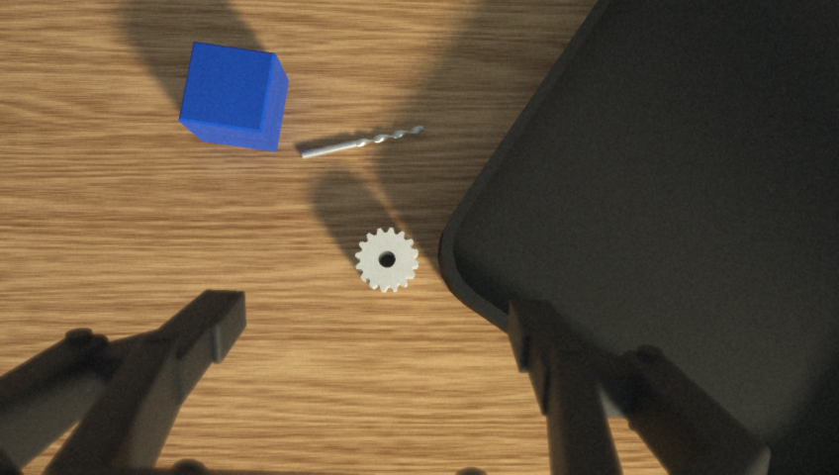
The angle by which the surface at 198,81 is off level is 0 deg.
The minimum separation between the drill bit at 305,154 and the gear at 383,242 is 0.045 meters.
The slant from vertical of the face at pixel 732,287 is 90 deg.
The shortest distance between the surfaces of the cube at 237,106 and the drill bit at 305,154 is 0.012 meters.
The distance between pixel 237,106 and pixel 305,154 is 0.044 meters.
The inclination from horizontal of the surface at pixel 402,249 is 0 deg.
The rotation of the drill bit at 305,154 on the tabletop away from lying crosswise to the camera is 13 deg.
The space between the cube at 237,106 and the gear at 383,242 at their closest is 0.064 meters.
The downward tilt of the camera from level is 83 deg.
